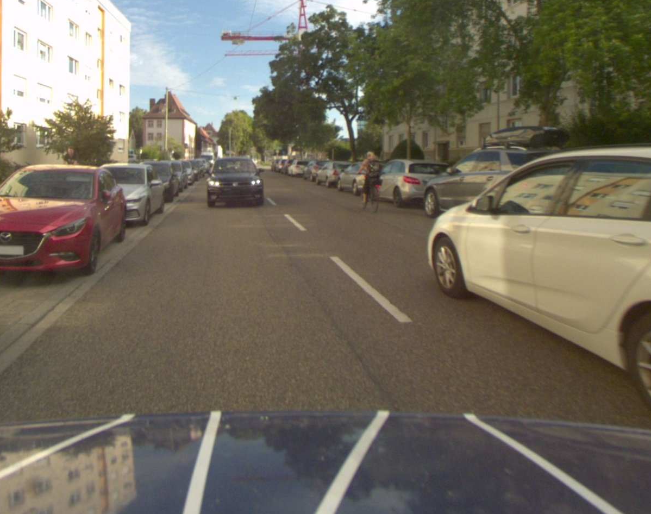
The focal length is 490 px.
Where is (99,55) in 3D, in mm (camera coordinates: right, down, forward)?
(-19610, -17251, 38131)

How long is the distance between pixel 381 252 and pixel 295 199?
410 inches

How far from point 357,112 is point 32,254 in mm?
38864

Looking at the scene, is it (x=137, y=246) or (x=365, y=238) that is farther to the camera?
(x=365, y=238)

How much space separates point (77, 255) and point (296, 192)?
1683 centimetres

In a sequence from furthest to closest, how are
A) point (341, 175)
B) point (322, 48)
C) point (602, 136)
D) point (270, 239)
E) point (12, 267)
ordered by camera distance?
point (322, 48), point (341, 175), point (602, 136), point (270, 239), point (12, 267)

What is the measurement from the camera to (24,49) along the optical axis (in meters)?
24.7

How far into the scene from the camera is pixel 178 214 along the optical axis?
1437cm

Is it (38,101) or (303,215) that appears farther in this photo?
(38,101)

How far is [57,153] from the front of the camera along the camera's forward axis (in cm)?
2520

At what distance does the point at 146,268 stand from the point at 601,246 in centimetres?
578

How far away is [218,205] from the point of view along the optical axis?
17.3 m

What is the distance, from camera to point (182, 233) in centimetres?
1078

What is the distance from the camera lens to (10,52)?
22803 mm

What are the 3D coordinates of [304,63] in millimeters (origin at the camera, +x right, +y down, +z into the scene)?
(-1620, -14781, 36940)

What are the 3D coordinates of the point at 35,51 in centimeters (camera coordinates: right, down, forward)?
(-1759, -1219, 2569)

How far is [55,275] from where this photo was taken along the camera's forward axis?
5539mm

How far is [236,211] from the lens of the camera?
15.1 metres

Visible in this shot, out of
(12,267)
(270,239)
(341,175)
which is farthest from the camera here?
(341,175)

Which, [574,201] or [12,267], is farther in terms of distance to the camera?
[12,267]

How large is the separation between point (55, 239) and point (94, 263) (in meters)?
1.06

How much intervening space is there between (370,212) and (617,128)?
10645 millimetres

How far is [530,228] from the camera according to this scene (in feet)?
12.7
